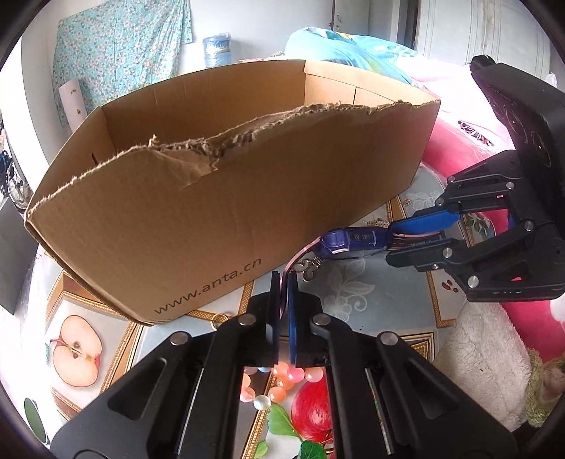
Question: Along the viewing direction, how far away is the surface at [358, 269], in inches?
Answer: 6.2 in

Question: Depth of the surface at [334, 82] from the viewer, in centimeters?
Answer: 24.7 cm

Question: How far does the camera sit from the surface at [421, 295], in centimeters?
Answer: 13.9 cm

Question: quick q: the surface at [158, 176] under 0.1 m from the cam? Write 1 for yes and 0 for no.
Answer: 1

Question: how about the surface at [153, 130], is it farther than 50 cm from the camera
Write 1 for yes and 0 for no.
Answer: 0

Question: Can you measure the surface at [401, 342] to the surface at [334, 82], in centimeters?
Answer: 30.3 cm

